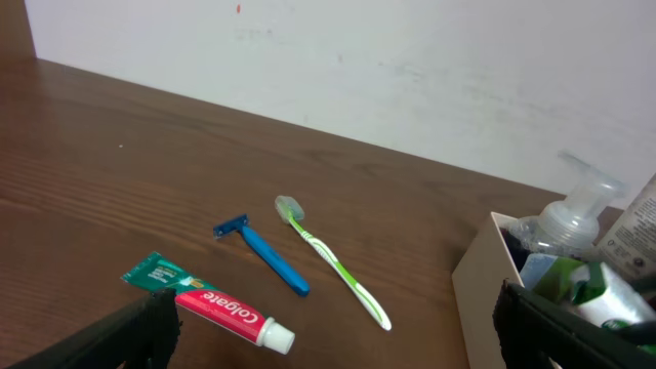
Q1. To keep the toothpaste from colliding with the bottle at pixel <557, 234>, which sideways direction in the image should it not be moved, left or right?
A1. right

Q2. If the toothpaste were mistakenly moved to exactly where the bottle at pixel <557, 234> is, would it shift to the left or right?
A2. right

